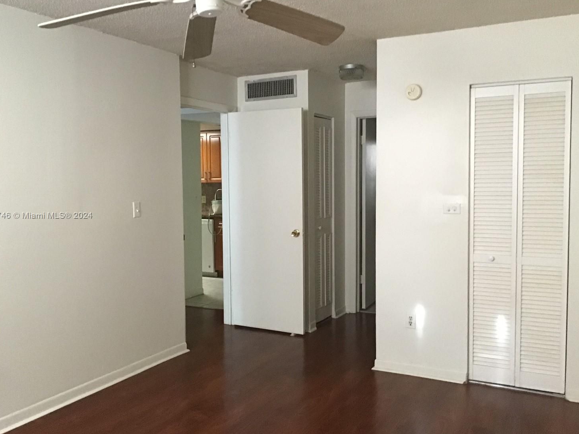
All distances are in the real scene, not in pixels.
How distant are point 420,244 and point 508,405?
3.74 ft

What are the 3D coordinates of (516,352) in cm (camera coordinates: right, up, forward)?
(148, -88, 349)

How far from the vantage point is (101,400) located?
3370 mm

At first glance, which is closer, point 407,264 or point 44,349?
point 44,349

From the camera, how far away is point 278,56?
4200mm

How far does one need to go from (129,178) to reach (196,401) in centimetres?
157

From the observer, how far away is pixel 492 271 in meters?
3.54

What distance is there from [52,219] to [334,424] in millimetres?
2050

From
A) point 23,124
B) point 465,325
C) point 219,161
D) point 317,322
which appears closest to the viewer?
point 23,124

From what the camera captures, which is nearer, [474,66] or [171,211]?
[474,66]

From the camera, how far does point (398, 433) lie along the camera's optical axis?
2914 millimetres

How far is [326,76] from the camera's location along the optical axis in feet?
16.6

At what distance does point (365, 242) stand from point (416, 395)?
2386 mm

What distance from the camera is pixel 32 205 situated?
3.07 meters

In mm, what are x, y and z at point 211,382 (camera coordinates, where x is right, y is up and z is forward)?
(-538, -1136, 3664)

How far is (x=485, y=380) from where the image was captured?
142 inches

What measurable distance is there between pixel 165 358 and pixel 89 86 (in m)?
2.07

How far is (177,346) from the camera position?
4.23 metres

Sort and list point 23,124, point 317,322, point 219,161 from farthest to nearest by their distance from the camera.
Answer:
1. point 219,161
2. point 317,322
3. point 23,124

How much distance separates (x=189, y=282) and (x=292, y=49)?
3315 mm

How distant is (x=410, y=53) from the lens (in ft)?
12.0

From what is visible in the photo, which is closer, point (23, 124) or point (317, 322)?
point (23, 124)

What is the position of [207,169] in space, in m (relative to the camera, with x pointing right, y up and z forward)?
(-1.19, 0.69, 7.72)
